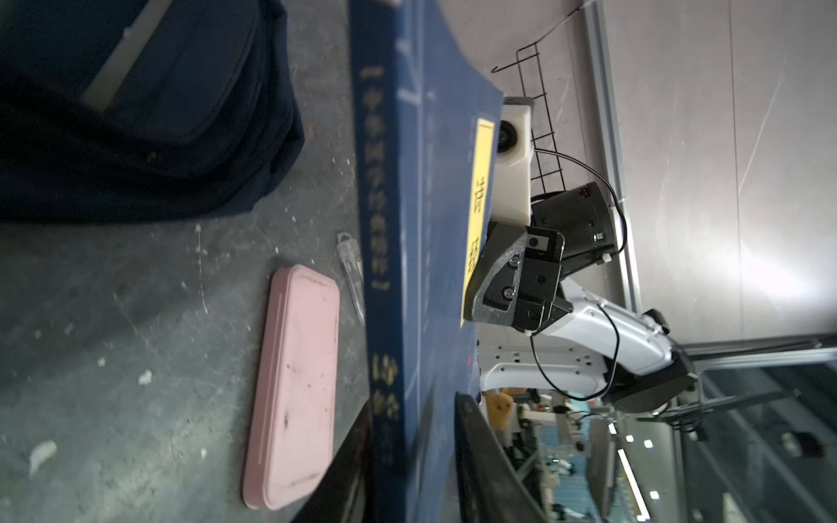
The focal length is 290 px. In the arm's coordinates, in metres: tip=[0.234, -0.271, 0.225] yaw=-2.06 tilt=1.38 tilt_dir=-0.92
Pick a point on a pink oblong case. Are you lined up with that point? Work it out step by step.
Pink oblong case: pixel (294, 385)
Going straight down, the gripper lands at: (65, 449)
Offset right in the picture ≈ 0.130 m
Offset up in the picture ≈ 0.057 m
Picture right, in the arm's axes = (cos(yaw), sin(yaw)) = (cos(-2.06), sin(-2.06)) = (-0.470, -0.883)
Picture up, in the arm's axes = (-sin(yaw), cos(yaw)) = (0.883, -0.470)
Move = offset right * picture right + offset up * picture up = 0.130 * (-0.470, -0.883) + 0.057 * (0.883, -0.470) = (-0.011, -0.142) m
New position = tip + move = (0.234, -0.271) + (-0.011, -0.142) = (0.223, -0.413) m
Distance to move = sqrt((-0.011)^2 + (-0.142)^2) = 0.142 m
Lined up (within 0.02 m)? 0.142 >= 0.02, so no
